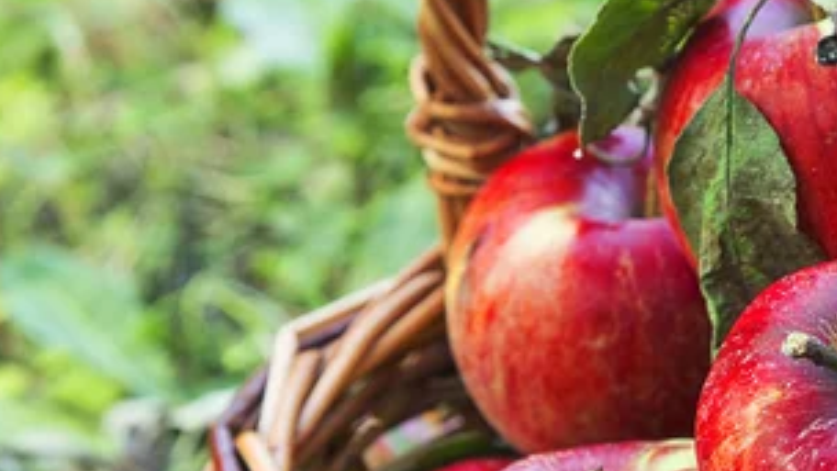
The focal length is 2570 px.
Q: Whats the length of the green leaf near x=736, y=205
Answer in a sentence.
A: From one end to the other, the green leaf near x=736, y=205 is roughly 2 in.
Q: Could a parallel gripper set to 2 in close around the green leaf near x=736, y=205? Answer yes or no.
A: Yes.
